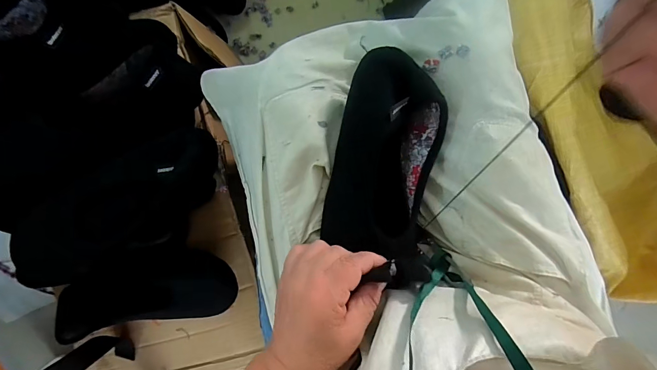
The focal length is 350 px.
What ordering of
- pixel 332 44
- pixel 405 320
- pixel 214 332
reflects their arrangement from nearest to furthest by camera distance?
pixel 405 320 < pixel 332 44 < pixel 214 332

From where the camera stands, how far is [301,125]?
1.071 ft

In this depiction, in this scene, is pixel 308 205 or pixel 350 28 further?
pixel 350 28

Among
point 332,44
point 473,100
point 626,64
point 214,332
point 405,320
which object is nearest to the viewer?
point 626,64

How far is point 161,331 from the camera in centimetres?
53.4

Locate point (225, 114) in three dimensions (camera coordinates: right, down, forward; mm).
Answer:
(-118, -81, 398)

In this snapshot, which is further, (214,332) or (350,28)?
(214,332)

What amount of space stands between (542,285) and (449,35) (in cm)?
25.2

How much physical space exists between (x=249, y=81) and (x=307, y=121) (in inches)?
3.00

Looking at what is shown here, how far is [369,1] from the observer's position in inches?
29.56

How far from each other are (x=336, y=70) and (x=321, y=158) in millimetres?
104

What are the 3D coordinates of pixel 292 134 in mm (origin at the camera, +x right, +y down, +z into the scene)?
(-34, -47, 327)

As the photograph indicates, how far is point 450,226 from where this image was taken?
35.1cm

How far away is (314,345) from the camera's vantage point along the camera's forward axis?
10.55 inches

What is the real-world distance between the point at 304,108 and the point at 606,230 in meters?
0.546

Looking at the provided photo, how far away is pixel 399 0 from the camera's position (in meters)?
0.718

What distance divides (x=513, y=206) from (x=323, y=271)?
0.625ft

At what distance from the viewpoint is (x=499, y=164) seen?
0.324m

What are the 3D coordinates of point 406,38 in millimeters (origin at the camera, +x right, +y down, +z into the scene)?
(78, -146, 346)

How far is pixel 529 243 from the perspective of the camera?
330 millimetres

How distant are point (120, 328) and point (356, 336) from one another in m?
0.442

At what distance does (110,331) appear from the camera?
1.767ft

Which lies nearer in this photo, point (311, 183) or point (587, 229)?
point (311, 183)
